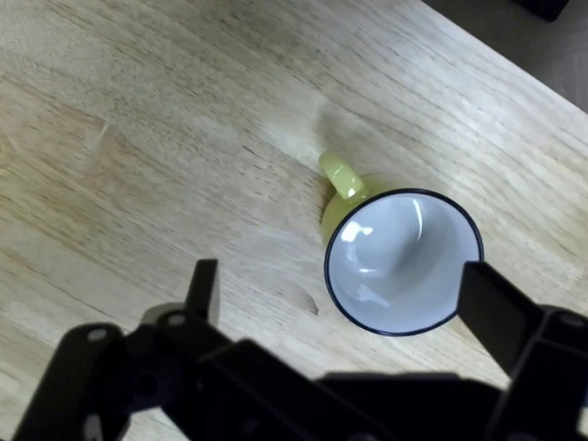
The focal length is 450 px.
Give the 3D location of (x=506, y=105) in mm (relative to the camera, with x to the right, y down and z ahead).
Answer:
(154, -84, 342)

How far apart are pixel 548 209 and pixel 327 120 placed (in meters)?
0.185

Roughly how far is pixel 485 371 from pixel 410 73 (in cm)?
26.0

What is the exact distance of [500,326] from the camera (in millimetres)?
139

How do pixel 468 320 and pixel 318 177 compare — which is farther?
pixel 318 177

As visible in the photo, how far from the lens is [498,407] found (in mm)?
80

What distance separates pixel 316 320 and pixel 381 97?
187 mm

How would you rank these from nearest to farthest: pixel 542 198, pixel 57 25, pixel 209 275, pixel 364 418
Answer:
1. pixel 364 418
2. pixel 209 275
3. pixel 57 25
4. pixel 542 198

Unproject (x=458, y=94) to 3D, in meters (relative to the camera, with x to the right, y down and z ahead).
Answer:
(0.119, -0.092, 0.339)

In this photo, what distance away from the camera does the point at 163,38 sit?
1.052 feet

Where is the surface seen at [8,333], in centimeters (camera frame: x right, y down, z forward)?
(-25.5, 10.1, 38.2)

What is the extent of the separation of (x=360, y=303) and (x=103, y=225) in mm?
213

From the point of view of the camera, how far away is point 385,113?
1.117 feet

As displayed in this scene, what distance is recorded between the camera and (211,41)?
32.2cm

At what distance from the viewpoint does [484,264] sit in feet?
0.512

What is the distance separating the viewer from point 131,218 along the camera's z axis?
0.357m

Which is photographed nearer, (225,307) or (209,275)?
(209,275)

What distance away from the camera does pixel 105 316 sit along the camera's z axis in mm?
380

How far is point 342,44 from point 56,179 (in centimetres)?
24.4

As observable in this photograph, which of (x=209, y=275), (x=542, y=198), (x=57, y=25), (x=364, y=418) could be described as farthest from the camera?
(x=542, y=198)

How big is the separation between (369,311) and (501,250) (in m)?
0.135

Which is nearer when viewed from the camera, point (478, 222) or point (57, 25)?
point (57, 25)

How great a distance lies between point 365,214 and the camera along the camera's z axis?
13.85 inches
